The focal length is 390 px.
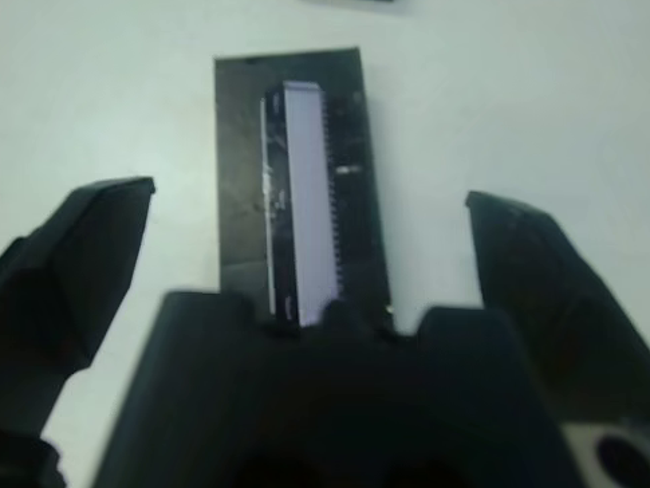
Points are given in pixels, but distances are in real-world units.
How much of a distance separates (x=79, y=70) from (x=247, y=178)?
10.9cm

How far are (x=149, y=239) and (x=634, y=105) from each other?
0.695 feet

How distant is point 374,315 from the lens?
0.127 m

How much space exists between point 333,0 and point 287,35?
0.028 meters

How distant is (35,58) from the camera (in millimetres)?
174

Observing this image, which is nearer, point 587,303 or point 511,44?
point 587,303

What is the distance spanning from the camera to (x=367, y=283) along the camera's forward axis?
12.9 centimetres

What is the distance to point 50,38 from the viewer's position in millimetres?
176

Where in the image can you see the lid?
[306, 178]

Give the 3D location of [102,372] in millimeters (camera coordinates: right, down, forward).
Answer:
(-84, 49, 149)

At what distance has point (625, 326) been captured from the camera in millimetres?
68

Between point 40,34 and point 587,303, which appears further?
point 40,34

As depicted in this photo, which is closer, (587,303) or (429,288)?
(587,303)

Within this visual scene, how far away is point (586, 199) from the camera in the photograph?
162mm

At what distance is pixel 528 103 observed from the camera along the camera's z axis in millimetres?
169

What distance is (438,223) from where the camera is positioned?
0.160 m

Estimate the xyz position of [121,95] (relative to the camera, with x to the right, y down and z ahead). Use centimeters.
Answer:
(-9.1, -6.6, 17.0)

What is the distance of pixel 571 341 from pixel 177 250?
13.4cm
